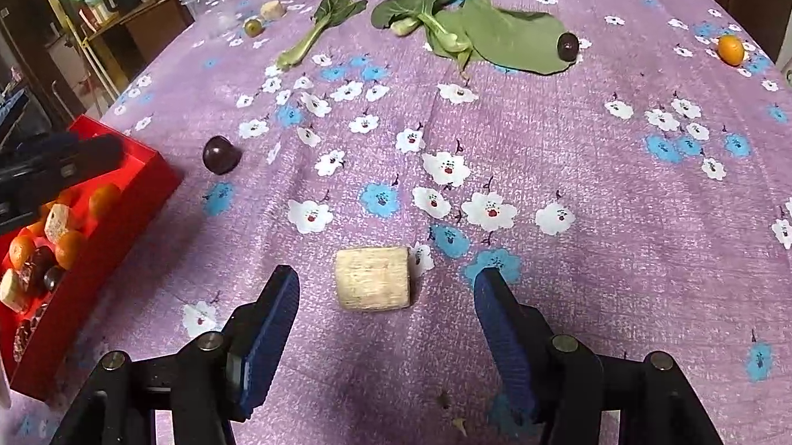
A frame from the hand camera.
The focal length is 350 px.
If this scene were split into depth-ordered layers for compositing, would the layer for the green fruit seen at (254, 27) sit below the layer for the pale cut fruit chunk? yes
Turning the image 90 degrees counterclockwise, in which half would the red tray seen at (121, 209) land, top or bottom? bottom
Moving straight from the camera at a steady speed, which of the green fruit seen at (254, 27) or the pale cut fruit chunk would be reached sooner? the pale cut fruit chunk
